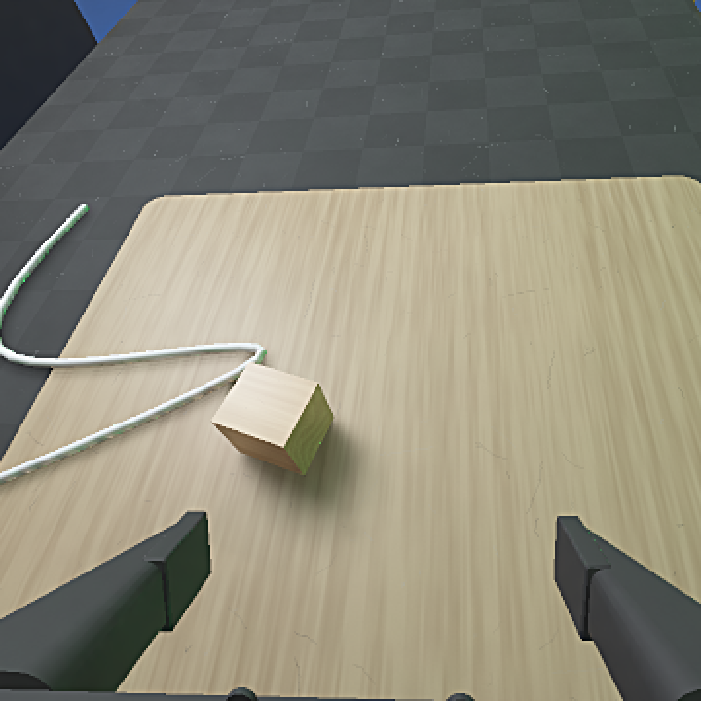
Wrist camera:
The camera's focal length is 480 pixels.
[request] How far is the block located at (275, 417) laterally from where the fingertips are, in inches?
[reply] Taken left-right from the claw, the block located at (275, 417) is located 2.2 in left.
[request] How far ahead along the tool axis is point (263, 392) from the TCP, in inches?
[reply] The forward offset of point (263, 392) from the gripper's fingertips along the gripper's pointing direction is 3.8 in.
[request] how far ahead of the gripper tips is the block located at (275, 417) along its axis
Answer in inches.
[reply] The axial distance from the jaws to the block located at (275, 417) is 3.4 in.
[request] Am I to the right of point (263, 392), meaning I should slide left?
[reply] Yes
